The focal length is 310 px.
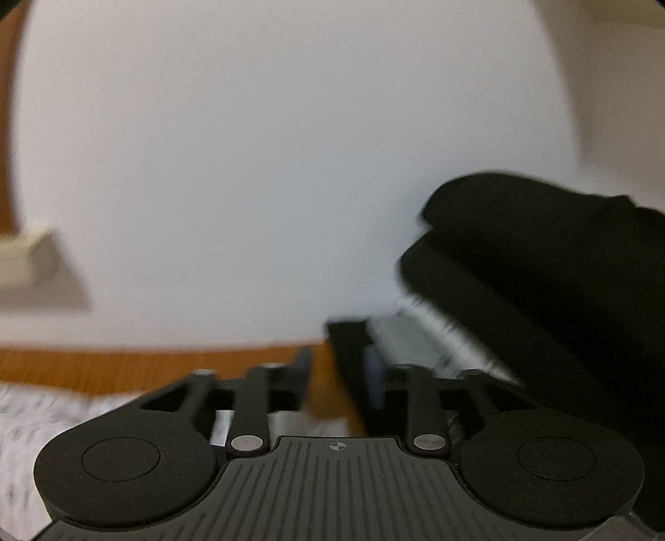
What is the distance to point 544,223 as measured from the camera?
155mm

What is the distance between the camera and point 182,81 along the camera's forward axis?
156 millimetres

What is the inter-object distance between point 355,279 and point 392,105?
146 mm

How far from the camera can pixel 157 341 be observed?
0.233 metres

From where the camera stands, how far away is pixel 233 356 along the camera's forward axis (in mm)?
249

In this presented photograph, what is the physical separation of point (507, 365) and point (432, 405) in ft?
0.413

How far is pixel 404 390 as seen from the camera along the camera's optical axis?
8.3cm

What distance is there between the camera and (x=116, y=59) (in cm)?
12.9

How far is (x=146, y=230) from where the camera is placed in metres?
0.192

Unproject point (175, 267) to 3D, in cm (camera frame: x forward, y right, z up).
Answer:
(21.2, -12.2, 0.4)

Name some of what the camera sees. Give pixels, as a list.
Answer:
- patterned sheet (25, 416)

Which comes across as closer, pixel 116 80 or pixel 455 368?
pixel 116 80

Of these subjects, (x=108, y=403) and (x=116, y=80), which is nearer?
(x=116, y=80)

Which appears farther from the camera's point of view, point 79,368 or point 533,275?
point 79,368

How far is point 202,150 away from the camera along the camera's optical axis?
0.182 meters

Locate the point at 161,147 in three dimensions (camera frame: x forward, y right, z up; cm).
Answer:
(17.1, -11.8, 8.3)

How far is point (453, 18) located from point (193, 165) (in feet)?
0.775

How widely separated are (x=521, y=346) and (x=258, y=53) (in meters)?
0.245
